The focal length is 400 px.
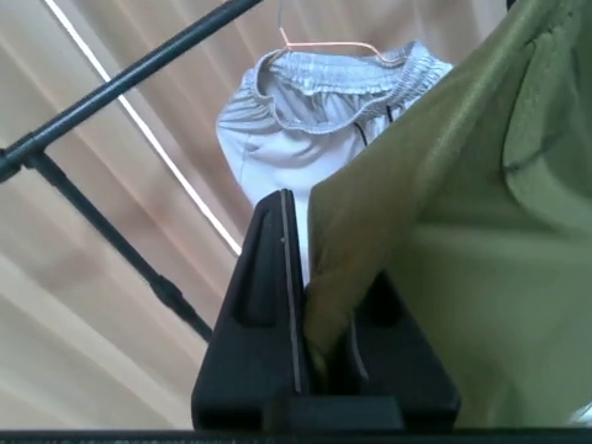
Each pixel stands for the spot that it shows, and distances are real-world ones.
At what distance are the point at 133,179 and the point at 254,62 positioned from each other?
34.6cm

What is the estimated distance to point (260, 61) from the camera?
1.830 feet

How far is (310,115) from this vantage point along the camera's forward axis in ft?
1.979

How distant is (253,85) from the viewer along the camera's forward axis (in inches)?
22.80

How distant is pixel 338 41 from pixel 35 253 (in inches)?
30.89

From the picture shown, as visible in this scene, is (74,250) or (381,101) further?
(74,250)

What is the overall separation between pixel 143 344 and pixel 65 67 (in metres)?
0.698

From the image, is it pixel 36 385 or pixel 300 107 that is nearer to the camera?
pixel 300 107

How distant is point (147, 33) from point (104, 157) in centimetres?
25.1

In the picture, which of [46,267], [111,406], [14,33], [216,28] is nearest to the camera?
[216,28]

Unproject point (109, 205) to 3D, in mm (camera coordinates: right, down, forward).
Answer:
(-397, -36, 838)

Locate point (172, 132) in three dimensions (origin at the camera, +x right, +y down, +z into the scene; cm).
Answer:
(-25.0, -18.0, 80.3)

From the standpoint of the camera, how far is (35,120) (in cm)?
71.1

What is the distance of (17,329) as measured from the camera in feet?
2.937

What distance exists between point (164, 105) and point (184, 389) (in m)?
0.837

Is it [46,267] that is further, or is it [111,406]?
[111,406]

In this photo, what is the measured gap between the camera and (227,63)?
79.4 cm

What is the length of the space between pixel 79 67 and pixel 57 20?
0.078 m

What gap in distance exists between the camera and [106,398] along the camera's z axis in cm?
110.0

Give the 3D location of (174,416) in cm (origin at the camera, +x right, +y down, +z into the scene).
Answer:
(-38.0, 60.7, 124.3)

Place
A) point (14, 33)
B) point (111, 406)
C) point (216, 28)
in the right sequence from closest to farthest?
point (216, 28) → point (14, 33) → point (111, 406)

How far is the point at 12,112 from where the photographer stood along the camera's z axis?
68.9 cm

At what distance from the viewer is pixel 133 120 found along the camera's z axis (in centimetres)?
76.4
